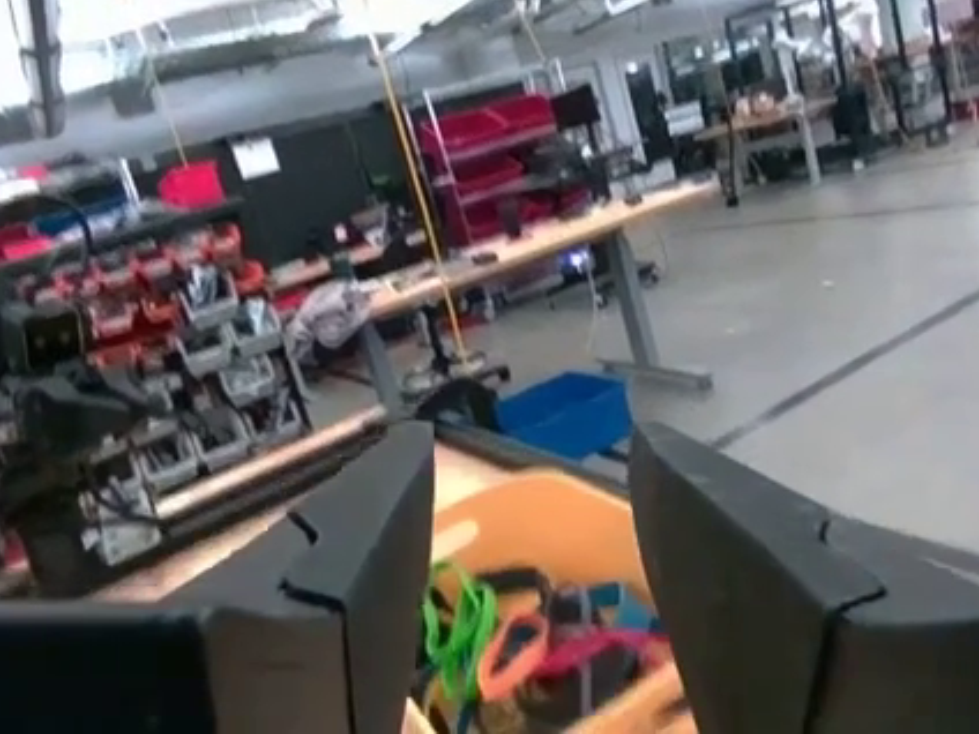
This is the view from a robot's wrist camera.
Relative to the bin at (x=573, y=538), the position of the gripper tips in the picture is higher.
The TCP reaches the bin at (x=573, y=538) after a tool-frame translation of 0.055 metres right, 0.209 metres down and 0.261 metres forward.
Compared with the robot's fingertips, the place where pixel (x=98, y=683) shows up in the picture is lower.
